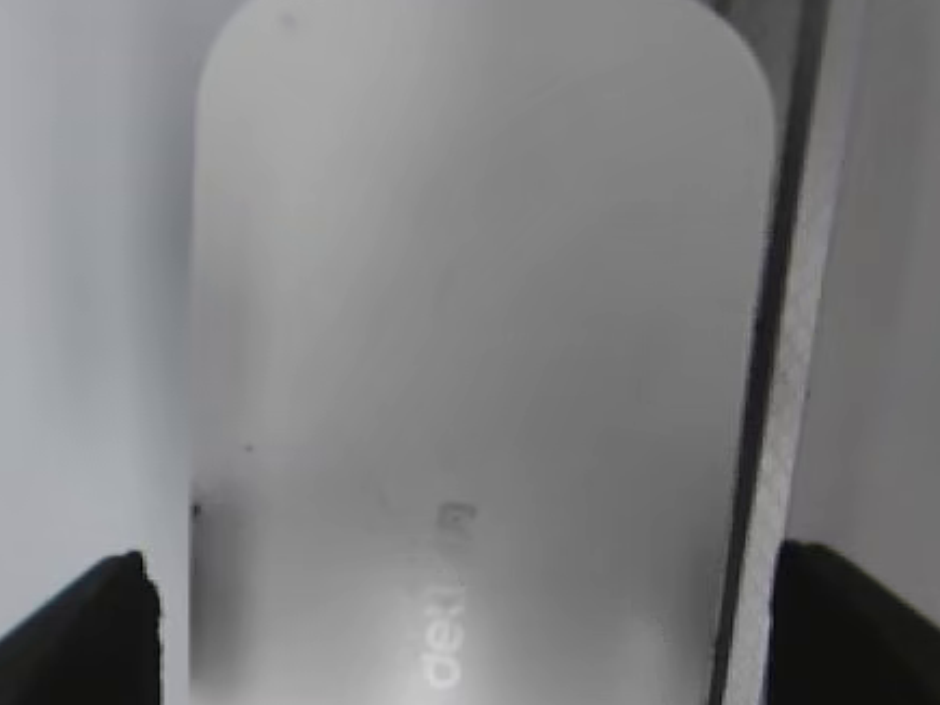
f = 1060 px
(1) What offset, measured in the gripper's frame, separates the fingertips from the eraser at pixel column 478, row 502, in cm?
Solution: right: 0.2 centimeters, up: 1.0 centimeters, forward: 0.9 centimeters
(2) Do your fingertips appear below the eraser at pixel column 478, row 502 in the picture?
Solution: yes
